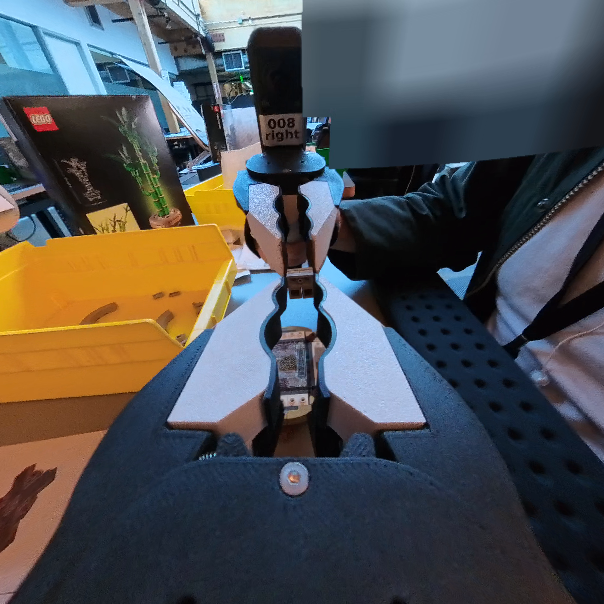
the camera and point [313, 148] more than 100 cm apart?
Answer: No
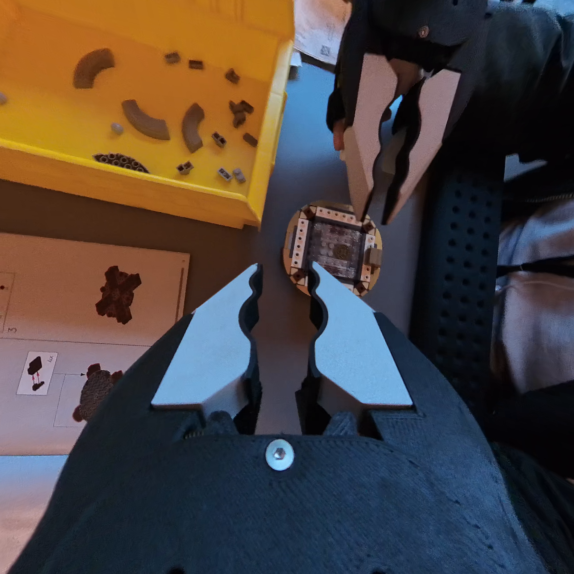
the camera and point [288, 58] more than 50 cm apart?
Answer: No
